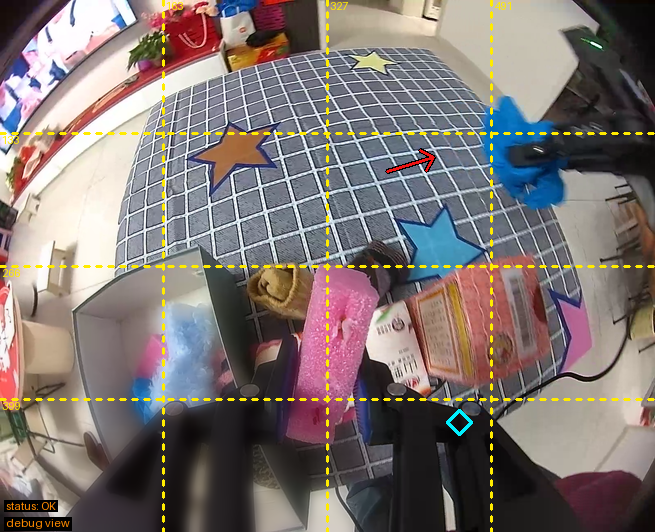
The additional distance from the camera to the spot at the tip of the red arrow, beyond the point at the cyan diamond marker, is 0.270 m.
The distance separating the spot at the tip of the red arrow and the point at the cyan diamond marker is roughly 0.381 m.
